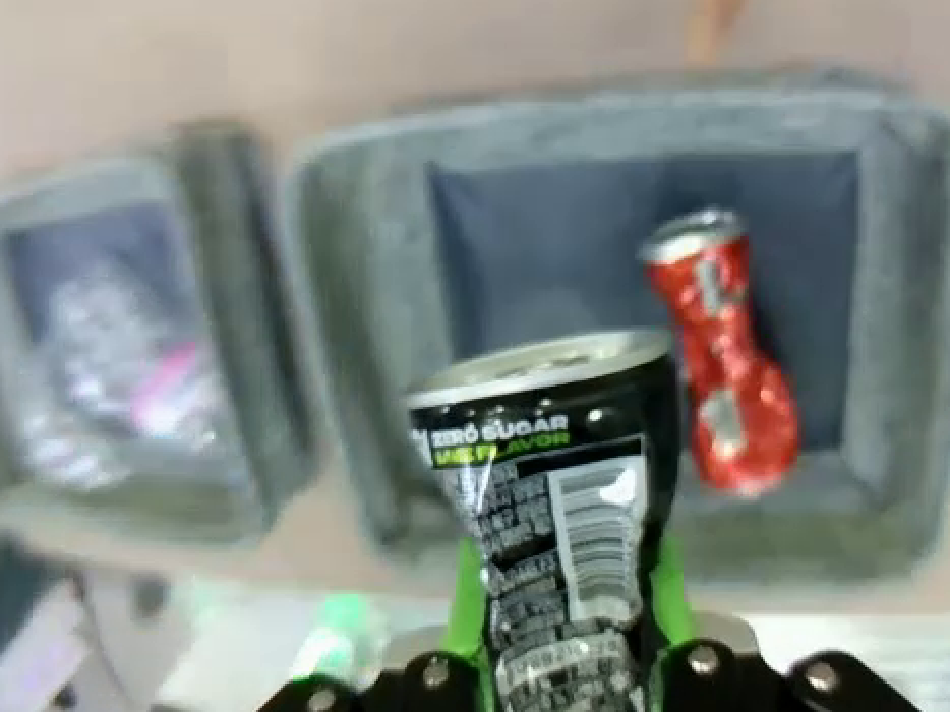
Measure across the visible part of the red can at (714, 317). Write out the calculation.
Real span ≈ 13.3 cm
Edge pixels: (688, 216), (760, 491)
Apparent span = √((760 - 688)² + (491 - 216)²) = 284 px
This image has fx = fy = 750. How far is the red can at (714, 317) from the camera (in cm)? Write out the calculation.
Depth = focal length × real span / apparent span = 750 × 13.3 / 284 = 35.1 cm
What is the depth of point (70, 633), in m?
2.036
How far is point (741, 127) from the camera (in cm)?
31.7
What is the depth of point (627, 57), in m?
0.324
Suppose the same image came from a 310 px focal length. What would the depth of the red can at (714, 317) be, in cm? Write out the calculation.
Depth = focal length × real span / apparent span = 310 × 13.3 / 284 = 14.5 cm
